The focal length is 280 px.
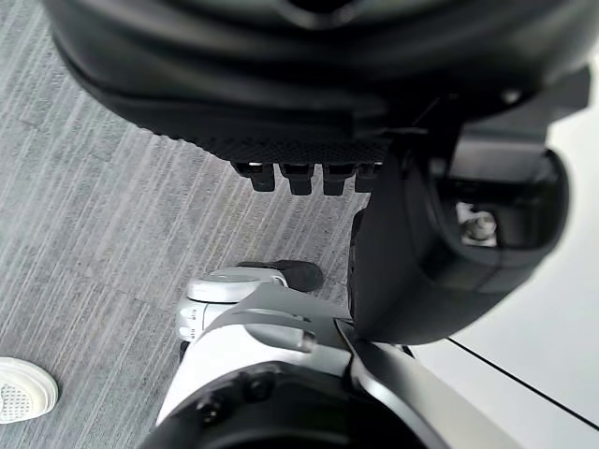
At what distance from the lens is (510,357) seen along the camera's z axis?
28.5 centimetres

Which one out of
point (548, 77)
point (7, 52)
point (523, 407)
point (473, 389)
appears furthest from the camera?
point (7, 52)

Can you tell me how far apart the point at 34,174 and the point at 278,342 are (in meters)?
0.727

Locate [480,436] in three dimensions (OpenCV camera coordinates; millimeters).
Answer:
(37, 44, 61)

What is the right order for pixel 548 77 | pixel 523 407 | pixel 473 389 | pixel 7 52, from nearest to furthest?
pixel 548 77 < pixel 523 407 < pixel 473 389 < pixel 7 52

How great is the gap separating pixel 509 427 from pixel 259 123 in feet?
1.117

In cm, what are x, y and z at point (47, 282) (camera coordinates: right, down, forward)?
(-53.1, 9.1, 55.7)

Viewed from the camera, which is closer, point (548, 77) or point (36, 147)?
point (548, 77)

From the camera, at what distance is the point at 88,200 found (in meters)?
0.558

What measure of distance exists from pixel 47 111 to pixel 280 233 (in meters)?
0.514

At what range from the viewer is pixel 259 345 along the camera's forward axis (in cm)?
8.1

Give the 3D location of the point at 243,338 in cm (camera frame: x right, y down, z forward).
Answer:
(-2.1, 3.1, 8.5)

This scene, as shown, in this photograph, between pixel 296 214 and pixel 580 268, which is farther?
pixel 296 214

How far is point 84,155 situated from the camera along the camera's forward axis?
1.817ft

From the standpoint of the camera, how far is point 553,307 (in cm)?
26.9

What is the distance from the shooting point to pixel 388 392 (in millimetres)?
63

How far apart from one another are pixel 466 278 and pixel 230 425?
57 millimetres

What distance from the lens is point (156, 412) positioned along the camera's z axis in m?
0.591

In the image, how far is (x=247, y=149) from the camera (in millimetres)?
69

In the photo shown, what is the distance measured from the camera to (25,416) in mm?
529

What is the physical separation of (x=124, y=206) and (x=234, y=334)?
60.3cm

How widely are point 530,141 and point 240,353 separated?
0.271ft

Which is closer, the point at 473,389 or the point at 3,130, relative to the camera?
the point at 473,389
